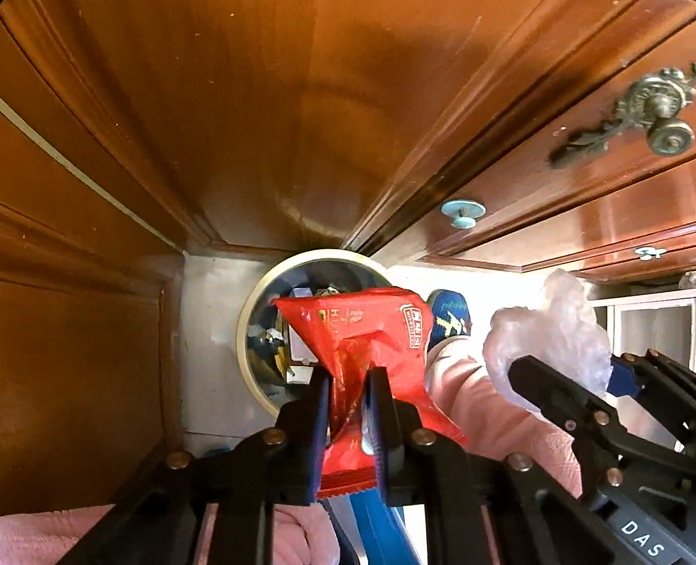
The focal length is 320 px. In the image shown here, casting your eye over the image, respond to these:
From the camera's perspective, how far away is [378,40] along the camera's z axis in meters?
0.088

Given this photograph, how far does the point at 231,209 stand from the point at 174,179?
0.081m

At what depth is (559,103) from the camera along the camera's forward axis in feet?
0.325

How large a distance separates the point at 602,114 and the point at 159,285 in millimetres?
544

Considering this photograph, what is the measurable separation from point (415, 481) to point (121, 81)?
0.616ft

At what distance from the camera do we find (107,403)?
26.7 cm

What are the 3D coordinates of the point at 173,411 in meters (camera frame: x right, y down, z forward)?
(-0.323, 0.234, 0.489)

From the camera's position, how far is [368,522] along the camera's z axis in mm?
342

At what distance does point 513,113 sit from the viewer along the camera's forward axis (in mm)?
116

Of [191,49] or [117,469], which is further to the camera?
[117,469]

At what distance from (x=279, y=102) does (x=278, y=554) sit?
31.7 centimetres

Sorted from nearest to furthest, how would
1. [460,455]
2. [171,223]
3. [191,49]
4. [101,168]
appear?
[460,455]
[191,49]
[101,168]
[171,223]

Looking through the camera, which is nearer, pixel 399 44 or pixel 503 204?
pixel 399 44

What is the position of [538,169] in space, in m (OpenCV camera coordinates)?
(0.116, -0.070, 0.162)

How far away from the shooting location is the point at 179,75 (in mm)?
102

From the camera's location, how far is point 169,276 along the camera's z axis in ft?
1.584

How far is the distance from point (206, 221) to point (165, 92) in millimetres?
235

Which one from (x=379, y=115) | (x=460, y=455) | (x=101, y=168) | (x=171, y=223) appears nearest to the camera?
(x=460, y=455)

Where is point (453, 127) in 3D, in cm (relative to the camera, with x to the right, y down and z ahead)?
(5.2, -7.7, 14.0)

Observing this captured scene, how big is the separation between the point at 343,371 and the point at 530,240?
1.158ft

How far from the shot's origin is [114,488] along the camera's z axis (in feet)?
0.774

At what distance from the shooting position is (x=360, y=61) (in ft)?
0.328

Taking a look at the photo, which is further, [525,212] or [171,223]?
[171,223]
